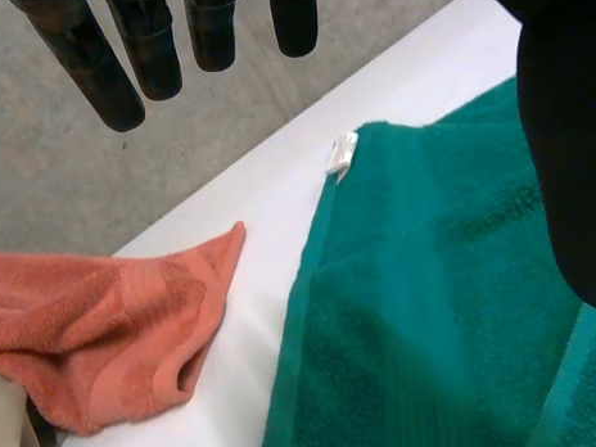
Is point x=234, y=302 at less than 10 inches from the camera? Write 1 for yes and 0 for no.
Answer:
0
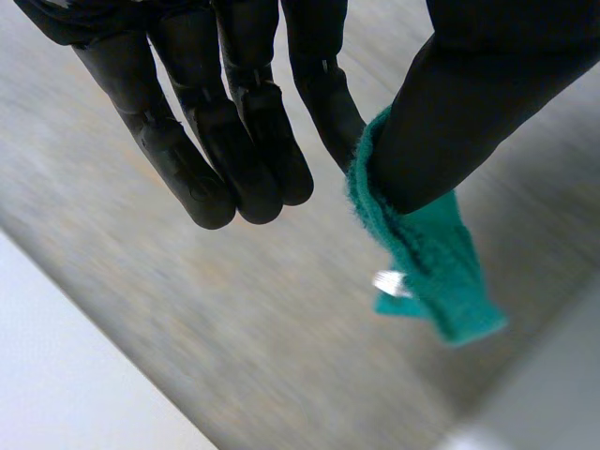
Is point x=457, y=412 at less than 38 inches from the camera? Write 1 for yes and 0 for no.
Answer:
1
